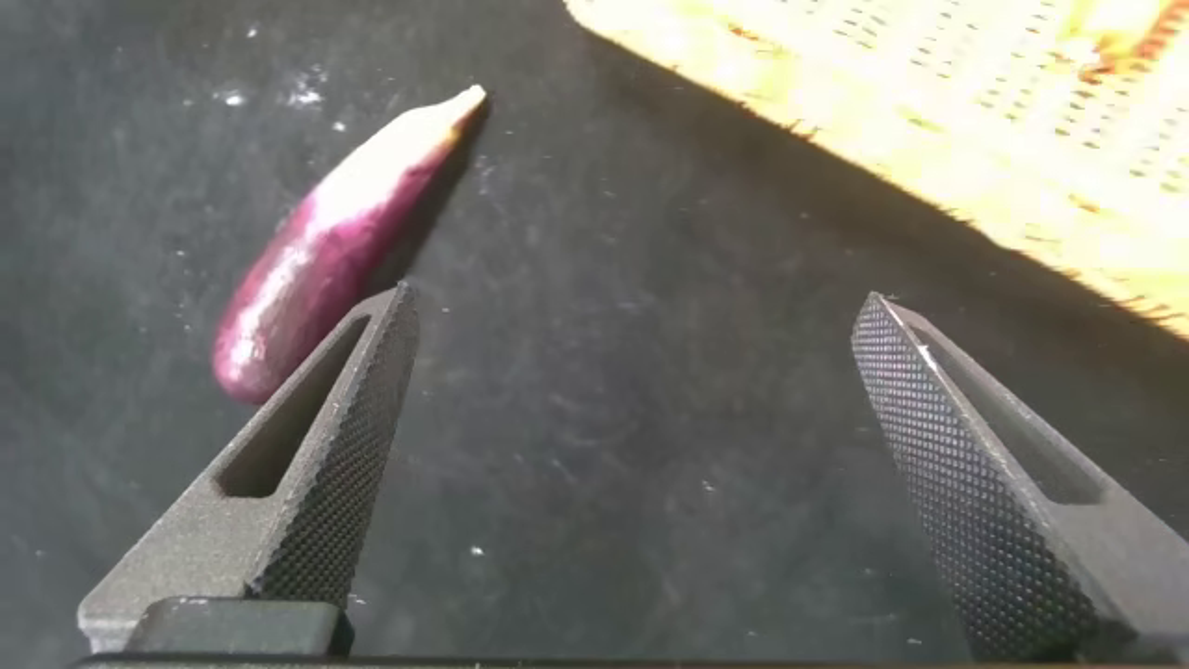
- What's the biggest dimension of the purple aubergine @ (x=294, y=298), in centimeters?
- Maybe 15.7cm.
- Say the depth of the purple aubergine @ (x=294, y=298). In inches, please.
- It's 10.1in away.
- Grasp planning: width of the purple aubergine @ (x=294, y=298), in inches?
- I'd say 1.7in.
